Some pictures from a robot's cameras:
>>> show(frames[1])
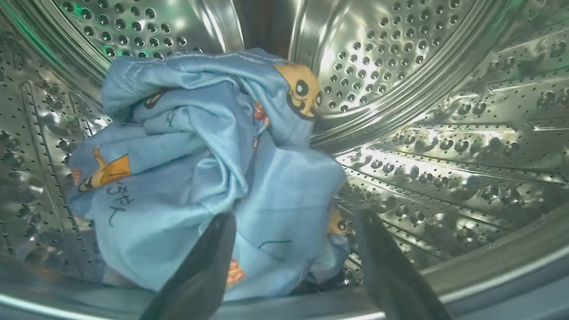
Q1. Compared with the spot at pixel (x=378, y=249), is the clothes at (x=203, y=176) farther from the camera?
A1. yes

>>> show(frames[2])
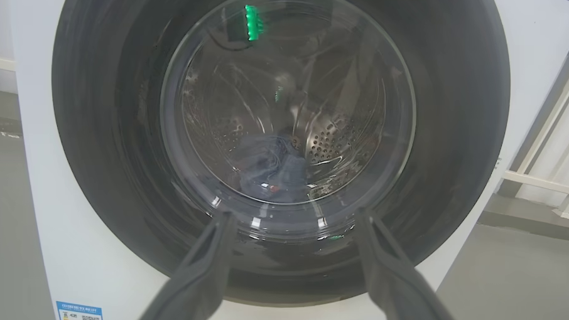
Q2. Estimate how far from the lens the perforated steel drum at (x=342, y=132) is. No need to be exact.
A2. I'd estimate 15 in.

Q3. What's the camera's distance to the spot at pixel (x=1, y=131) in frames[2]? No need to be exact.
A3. Estimated at 43 in.

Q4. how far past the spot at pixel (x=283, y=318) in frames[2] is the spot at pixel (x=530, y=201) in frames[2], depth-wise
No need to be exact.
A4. Just about 39 in.

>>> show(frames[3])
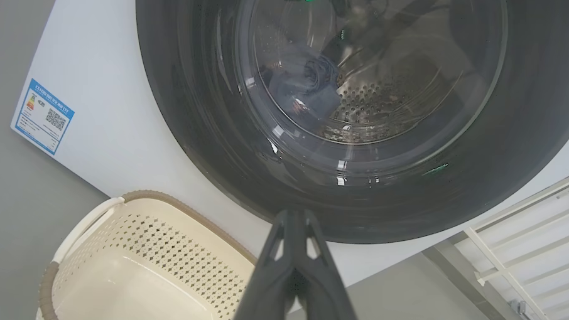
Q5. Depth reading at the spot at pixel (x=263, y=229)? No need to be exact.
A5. Depth: 20 in.

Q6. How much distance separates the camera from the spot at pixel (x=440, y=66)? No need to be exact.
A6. I'd say 14 in.

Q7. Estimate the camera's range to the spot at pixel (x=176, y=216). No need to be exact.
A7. Looks like 19 in.

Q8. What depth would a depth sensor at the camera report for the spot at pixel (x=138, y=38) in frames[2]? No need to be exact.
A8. About 12 in from the camera.

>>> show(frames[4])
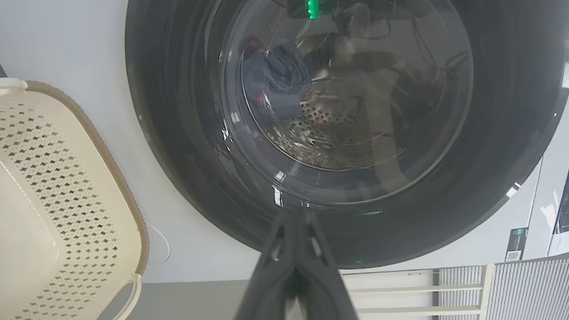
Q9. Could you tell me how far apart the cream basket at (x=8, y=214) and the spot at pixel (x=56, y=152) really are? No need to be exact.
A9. Around 4 in, point to point.

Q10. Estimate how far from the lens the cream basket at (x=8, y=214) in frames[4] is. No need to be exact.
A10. Around 17 in.

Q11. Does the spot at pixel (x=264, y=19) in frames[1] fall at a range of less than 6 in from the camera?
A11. no

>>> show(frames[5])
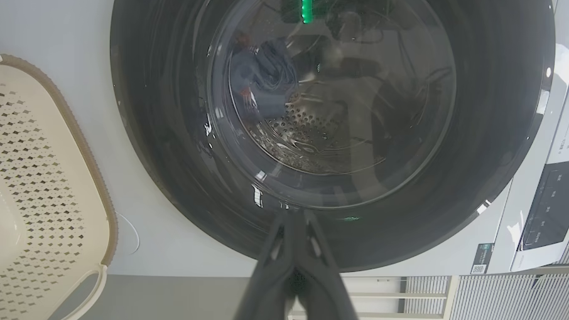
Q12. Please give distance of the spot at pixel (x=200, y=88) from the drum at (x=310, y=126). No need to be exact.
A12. Approximately 6 in.

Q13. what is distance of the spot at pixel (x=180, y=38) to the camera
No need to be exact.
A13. Around 14 in.

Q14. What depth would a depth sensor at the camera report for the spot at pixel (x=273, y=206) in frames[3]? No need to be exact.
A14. 17 in.

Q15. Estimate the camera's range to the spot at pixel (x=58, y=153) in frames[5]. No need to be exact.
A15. That's 17 in.

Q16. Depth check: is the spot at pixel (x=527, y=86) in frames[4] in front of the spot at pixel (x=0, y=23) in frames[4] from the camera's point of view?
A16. yes

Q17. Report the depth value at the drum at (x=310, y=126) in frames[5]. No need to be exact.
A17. I'd say 16 in.

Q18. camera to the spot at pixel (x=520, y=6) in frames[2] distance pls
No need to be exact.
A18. The camera is 12 in from the spot at pixel (x=520, y=6) in frames[2].

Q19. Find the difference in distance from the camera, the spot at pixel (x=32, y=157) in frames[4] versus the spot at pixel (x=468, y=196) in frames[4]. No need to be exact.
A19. 3 in behind.

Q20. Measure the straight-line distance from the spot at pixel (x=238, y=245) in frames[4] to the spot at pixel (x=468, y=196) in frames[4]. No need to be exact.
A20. ~14 in

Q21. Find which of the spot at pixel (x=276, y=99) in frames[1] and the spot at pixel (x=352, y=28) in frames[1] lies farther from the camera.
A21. I'd go with the spot at pixel (x=352, y=28) in frames[1].

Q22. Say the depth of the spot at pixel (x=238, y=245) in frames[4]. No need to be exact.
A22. I'd estimate 20 in.

